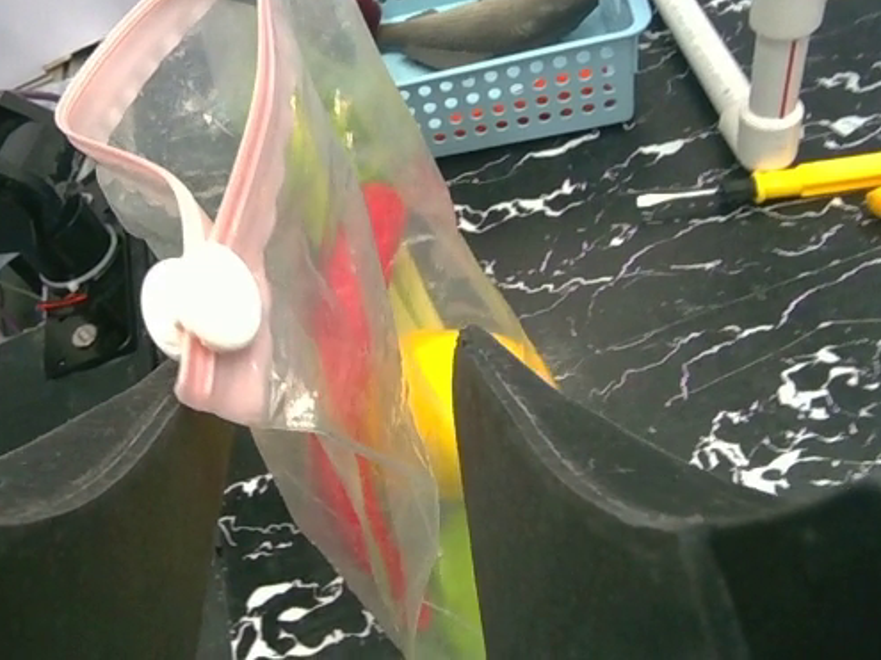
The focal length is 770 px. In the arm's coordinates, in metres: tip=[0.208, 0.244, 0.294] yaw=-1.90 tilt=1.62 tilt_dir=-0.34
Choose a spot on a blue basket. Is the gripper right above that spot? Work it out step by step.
Blue basket: at (547, 91)
Where the gripper would land: (342, 339)
Gap right in the image ≈ 0.081 m
Gap up in the image ≈ 0.336 m
Image right, in the arm's axes = (cos(yaw), sin(yaw)) = (cos(-1.90), sin(-1.90)) = (-0.323, -0.946)
Image up, in the arm's axes = (-sin(yaw), cos(yaw)) = (0.946, -0.323)
Move = gap right * image right + gap up * image up = 0.081 * (-0.323, -0.946) + 0.336 * (0.946, -0.323) = (0.292, -0.185) m
Target = tip + move = (0.208, 0.244) + (0.292, -0.185) = (0.500, 0.059) m
Length of the move = sqrt(0.292^2 + (-0.185)^2) = 0.346 m
Lined up (within 0.02 m)? 0.346 >= 0.02, so no
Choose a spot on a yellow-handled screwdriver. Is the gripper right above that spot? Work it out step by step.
Yellow-handled screwdriver: at (819, 178)
Where the gripper would land: (342, 339)
Gap right in the image ≈ 0.218 m
Gap up in the image ≈ 0.240 m
Image right, in the arm's axes = (cos(yaw), sin(yaw)) = (cos(-1.90), sin(-1.90)) = (-0.323, -0.946)
Image up, in the arm's axes = (-sin(yaw), cos(yaw)) = (0.946, -0.323)
Move = gap right * image right + gap up * image up = 0.218 * (-0.323, -0.946) + 0.240 * (0.946, -0.323) = (0.157, -0.284) m
Target = tip + move = (0.208, 0.244) + (0.157, -0.284) = (0.365, -0.040) m
Length of the move = sqrt(0.157^2 + (-0.284)^2) = 0.325 m
Lined up (within 0.02 m)? 0.325 >= 0.02, so no
